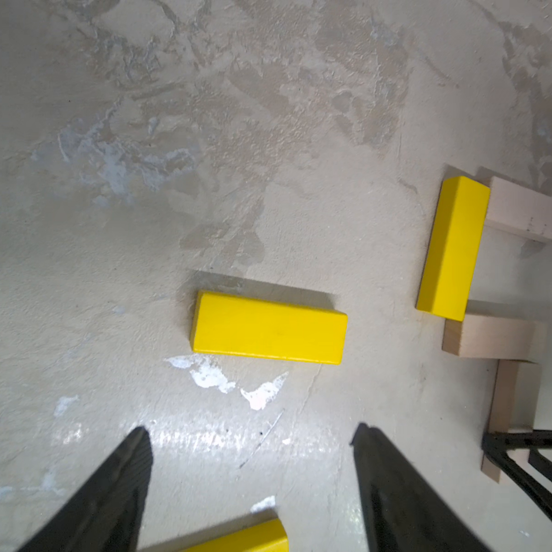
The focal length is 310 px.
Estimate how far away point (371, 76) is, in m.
0.204
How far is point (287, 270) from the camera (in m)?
0.194
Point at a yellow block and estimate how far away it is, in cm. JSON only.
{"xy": [242, 326], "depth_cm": 17.0}
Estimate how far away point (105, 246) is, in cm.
16.2
